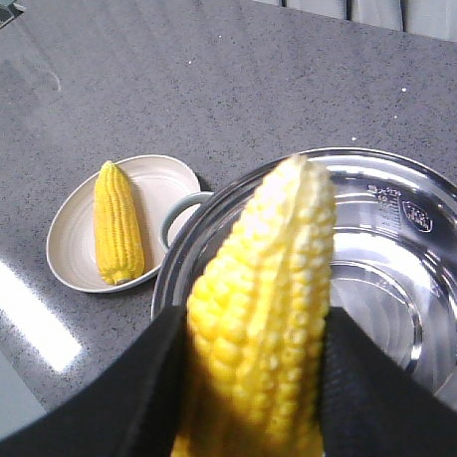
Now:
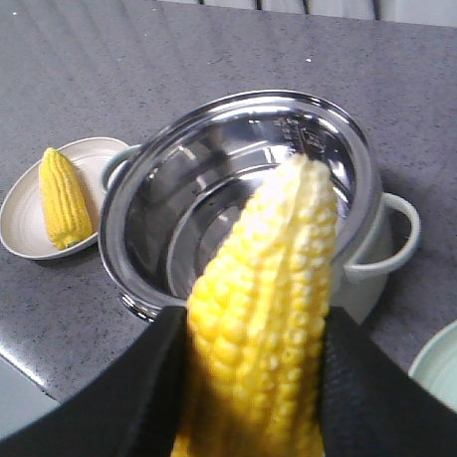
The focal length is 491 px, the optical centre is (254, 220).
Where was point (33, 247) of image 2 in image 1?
[81, 274]
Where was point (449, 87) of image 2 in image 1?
out of view
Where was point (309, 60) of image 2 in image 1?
[404, 89]
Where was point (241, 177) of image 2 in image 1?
hidden
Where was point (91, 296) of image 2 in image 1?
hidden
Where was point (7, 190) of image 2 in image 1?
[60, 199]
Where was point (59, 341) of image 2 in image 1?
hidden
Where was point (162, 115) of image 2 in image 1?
[231, 135]
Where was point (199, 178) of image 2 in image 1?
hidden
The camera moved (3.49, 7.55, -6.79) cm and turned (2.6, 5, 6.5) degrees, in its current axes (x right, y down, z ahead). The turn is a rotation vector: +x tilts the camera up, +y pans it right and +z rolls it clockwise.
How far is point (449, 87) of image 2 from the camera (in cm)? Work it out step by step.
Match in image 1: out of view, so can't triangulate
Depth: about 57.1 cm
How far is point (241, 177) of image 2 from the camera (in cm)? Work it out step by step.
Match in image 1: hidden, so can't triangulate
Depth: about 50.2 cm
